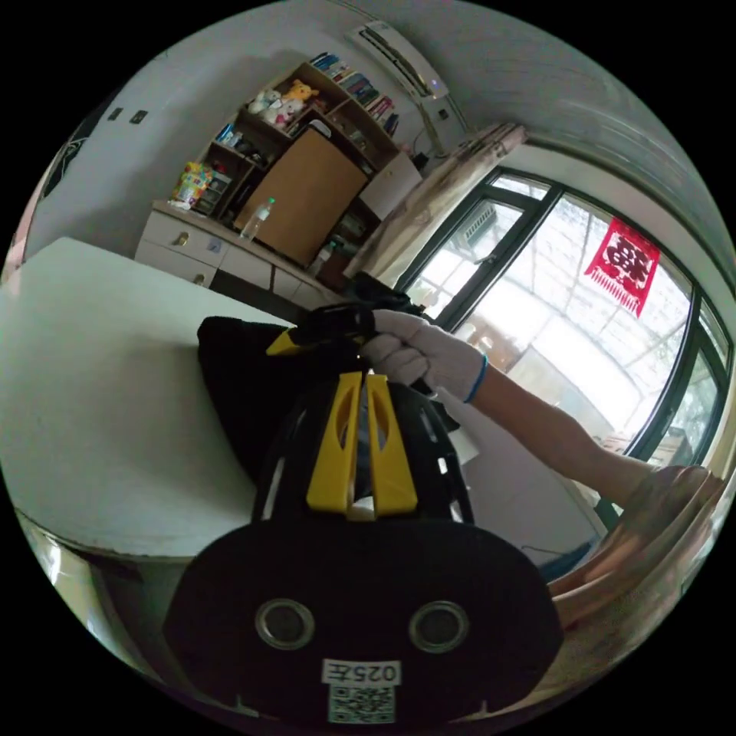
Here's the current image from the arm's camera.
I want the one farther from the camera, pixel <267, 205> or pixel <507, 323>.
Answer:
pixel <507, 323>
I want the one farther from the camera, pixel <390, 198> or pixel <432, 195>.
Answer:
pixel <390, 198>
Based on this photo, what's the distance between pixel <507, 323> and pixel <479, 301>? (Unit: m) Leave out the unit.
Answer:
0.26
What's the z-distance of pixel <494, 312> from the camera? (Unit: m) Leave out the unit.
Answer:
1.40
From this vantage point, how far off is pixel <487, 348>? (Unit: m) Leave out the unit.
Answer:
1.40
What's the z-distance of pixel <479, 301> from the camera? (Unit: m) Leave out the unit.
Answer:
1.45
